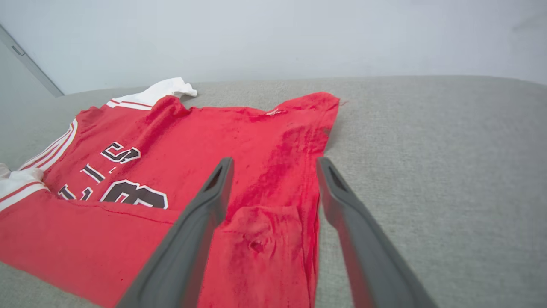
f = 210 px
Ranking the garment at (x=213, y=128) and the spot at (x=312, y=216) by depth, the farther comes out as the garment at (x=213, y=128).
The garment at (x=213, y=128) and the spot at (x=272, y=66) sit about 13 in from each other.
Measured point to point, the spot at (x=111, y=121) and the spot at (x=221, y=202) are 13 in apart.
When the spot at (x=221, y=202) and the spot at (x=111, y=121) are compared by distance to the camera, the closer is the spot at (x=221, y=202).
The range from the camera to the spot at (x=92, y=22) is 22 in.
